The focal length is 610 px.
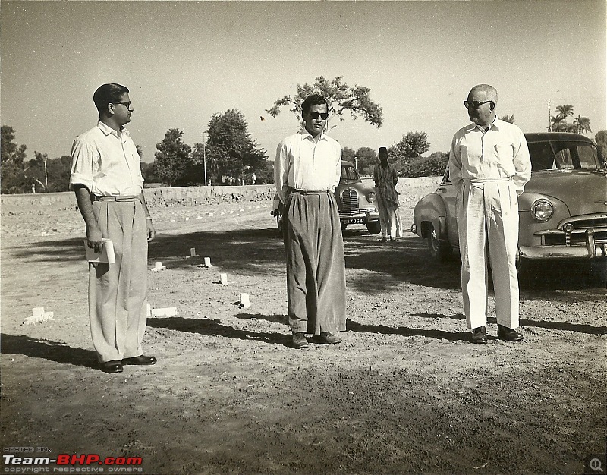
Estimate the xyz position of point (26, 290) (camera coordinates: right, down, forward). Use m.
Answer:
(-3.64, 0.70, 7.99)

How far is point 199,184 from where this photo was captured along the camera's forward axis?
1182 inches

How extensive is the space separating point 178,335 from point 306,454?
2.74m

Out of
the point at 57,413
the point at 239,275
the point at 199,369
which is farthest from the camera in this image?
the point at 239,275

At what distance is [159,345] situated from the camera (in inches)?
199

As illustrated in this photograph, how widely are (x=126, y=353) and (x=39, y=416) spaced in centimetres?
98

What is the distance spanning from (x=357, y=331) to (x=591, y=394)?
212 centimetres

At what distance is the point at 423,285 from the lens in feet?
24.3

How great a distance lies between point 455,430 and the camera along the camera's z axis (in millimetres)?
3113

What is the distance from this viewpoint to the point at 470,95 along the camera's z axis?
4.70 meters

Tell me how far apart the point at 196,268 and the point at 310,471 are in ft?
23.1

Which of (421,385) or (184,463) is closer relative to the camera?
(184,463)

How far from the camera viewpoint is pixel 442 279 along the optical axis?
7.73 metres

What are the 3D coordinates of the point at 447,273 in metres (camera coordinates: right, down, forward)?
(1.93, 0.48, 8.16)

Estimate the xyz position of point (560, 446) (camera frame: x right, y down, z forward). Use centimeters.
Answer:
(122, 99, 288)

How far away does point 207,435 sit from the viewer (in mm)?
3141

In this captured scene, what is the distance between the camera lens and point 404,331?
17.3 ft

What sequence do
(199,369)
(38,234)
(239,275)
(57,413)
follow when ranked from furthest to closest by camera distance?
(38,234)
(239,275)
(199,369)
(57,413)

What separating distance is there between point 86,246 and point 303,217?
5.41 ft

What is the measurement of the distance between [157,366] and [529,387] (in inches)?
101

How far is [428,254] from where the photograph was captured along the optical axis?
9.95m

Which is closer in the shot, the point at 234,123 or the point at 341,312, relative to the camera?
the point at 341,312

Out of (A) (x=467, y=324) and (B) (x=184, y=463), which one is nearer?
(B) (x=184, y=463)
